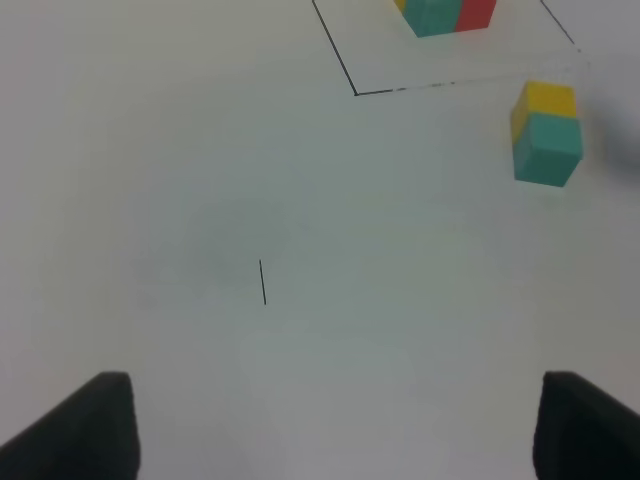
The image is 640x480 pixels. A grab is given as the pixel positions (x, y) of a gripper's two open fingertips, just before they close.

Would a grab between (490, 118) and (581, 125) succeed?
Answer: Yes

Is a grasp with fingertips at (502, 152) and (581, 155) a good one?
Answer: Yes

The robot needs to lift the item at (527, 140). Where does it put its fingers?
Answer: [[492, 138], [584, 144]]

